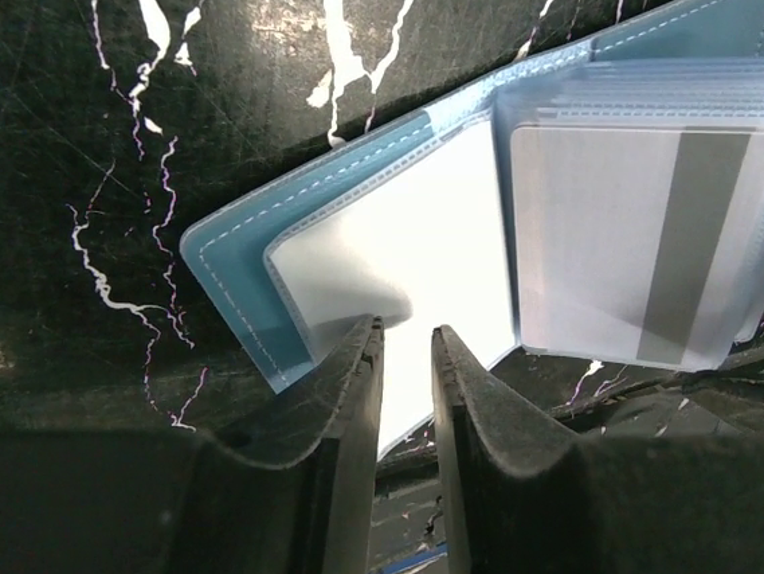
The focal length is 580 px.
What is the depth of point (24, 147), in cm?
9.5
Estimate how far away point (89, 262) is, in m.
0.113
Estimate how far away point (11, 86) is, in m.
0.089
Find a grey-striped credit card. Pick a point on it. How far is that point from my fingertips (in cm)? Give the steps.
Where the fingertips would meet: at (404, 333), depth ≈ 14.9 cm
Grey-striped credit card: at (639, 200), depth ≈ 13.3 cm
Ahead = object depth - fingertip depth = 13.3 - 14.9 = -1.6 cm
Right of the fingertips ≈ 5.4 cm
Down from the fingertips ≈ -3.2 cm
Distance = √(ahead² + right² + down²) = √((-1.6)² + 5.4² + (-3.2)²) = 6.5 cm
